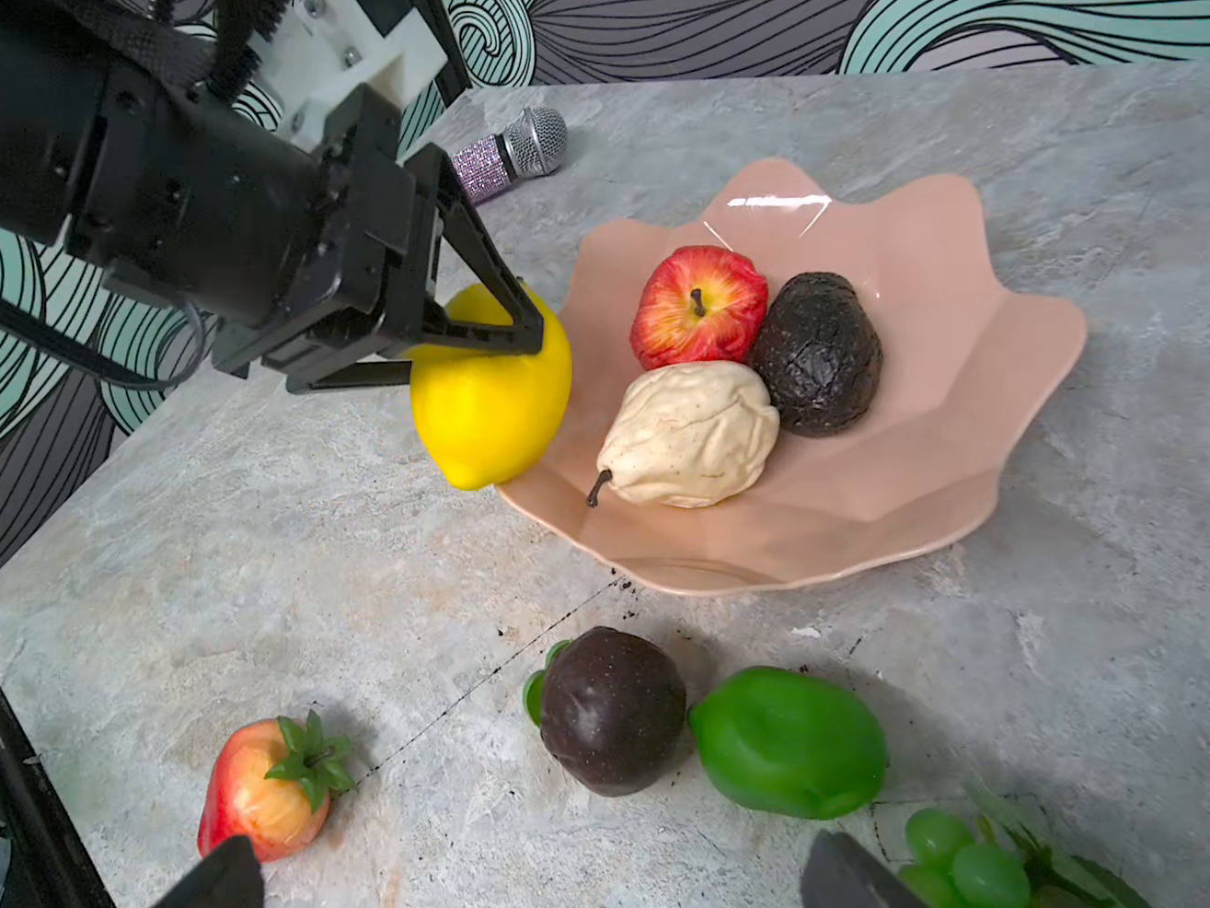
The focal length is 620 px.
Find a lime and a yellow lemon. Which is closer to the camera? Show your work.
Lime: pixel (789, 744), depth ≈ 21.1 cm
Yellow lemon: pixel (488, 410), depth ≈ 25.4 cm
Comparison: 21.1 < 25.4
Closer to the camera: lime
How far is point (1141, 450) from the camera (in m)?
0.267
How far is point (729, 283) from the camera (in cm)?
30.3
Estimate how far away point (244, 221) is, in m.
0.181
